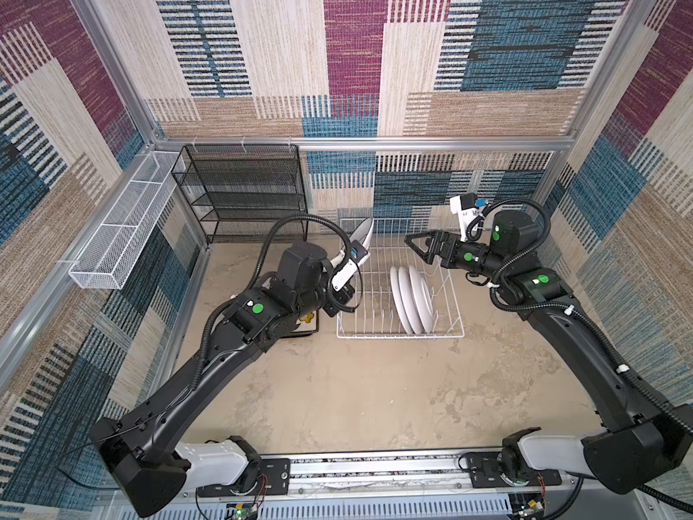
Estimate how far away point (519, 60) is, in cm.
81.4
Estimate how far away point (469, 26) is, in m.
0.752
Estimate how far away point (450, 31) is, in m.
0.756
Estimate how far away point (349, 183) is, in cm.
110.4
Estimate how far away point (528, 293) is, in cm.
51.0
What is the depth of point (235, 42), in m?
0.764
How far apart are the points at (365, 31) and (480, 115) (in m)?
0.385
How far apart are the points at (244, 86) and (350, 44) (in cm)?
28.7
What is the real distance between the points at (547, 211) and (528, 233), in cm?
71.5
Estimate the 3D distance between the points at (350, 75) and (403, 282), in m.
0.540
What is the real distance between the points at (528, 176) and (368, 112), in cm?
57.5
